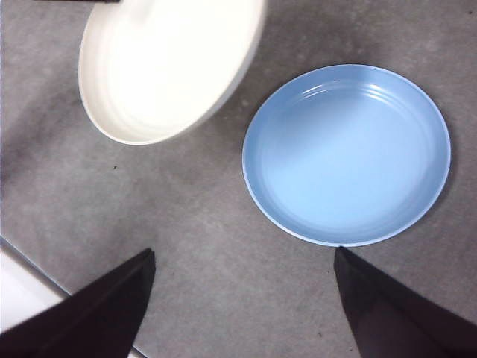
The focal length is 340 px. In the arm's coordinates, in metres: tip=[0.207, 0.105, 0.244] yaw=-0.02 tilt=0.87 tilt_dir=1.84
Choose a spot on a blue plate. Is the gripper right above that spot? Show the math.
Blue plate: at (346, 153)
Spot straight below the gripper: (319, 310)
Offset right in the image: about 0.045 m
Offset up in the image: about 0.153 m
Image right, in the arm's axes = (cos(yaw), sin(yaw)) = (cos(-0.02), sin(-0.02)) = (1.000, -0.020)
Image up, in the arm's axes = (-sin(yaw), cos(yaw)) = (0.020, 1.000)
Move = offset right * image right + offset up * image up = 0.045 * (1.000, -0.020) + 0.153 * (0.020, 1.000) = (0.048, 0.152) m
Target = tip + move = (0.207, 0.105) + (0.048, 0.152) = (0.255, 0.257) m
Length of the move = sqrt(0.048^2 + 0.152^2) = 0.159 m
Lined up (within 0.02 m)? 0.159 >= 0.02, so no
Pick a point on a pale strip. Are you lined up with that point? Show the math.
Pale strip: at (22, 299)
Spot straight below the gripper: (319, 310)
Offset right in the image: about -0.346 m
Offset up in the image: about 0.017 m
Image right, in the arm's axes = (cos(yaw), sin(yaw)) = (cos(-0.02), sin(-0.02)) = (1.000, -0.020)
Image up, in the arm's axes = (-sin(yaw), cos(yaw)) = (0.020, 1.000)
Move = offset right * image right + offset up * image up = -0.346 * (1.000, -0.020) + 0.017 * (0.020, 1.000) = (-0.346, 0.024) m
Target = tip + move = (0.207, 0.105) + (-0.346, 0.024) = (-0.139, 0.129) m
Length of the move = sqrt((-0.346)^2 + 0.024^2) = 0.347 m
Lined up (within 0.02 m)? 0.347 >= 0.02, so no
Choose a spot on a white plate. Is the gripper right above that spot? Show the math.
White plate: at (168, 63)
Spot straight below the gripper: (319, 310)
Offset right in the image: about -0.107 m
Offset up in the image: about 0.211 m
Image right, in the arm's axes = (cos(yaw), sin(yaw)) = (cos(-0.02), sin(-0.02)) = (1.000, -0.020)
Image up, in the arm's axes = (-sin(yaw), cos(yaw)) = (0.020, 1.000)
Move = offset right * image right + offset up * image up = -0.107 * (1.000, -0.020) + 0.211 * (0.020, 1.000) = (-0.103, 0.213) m
Target = tip + move = (0.207, 0.105) + (-0.103, 0.213) = (0.104, 0.318) m
Length of the move = sqrt((-0.103)^2 + 0.213^2) = 0.237 m
Lined up (within 0.02 m)? 0.237 >= 0.02, so no
